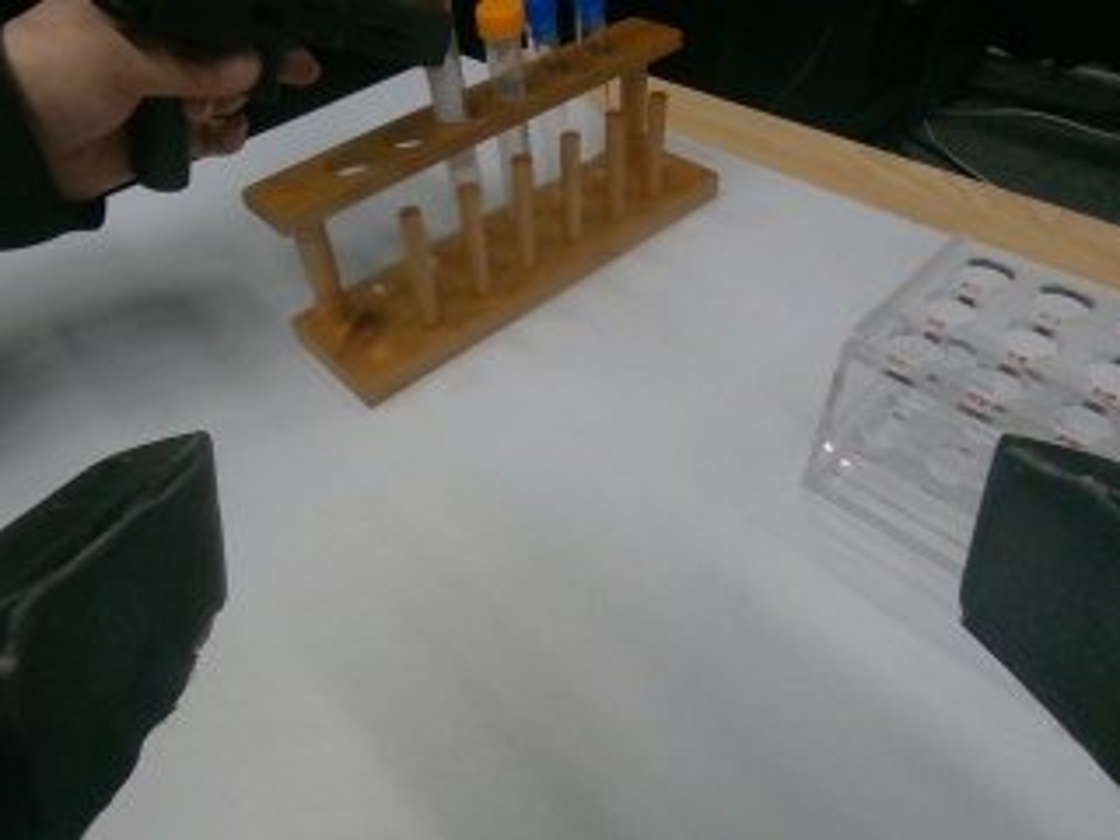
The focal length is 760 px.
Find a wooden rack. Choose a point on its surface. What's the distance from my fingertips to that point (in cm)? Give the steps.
Where the fingertips would meet: pixel (573, 463), depth ≈ 11.2 cm
Wooden rack: pixel (383, 327), depth ≈ 35.6 cm
Ahead = object depth - fingertip depth = 35.6 - 11.2 = 24.4 cm
Right of the fingertips ≈ -6.9 cm
Down from the fingertips ≈ -4.9 cm
Total distance = √(ahead² + right² + down²) = √(24.4² + (-6.9)² + (-4.9)²) = 25.8 cm
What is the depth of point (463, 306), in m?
0.361
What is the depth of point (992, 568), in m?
0.081
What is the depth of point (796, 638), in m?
0.247
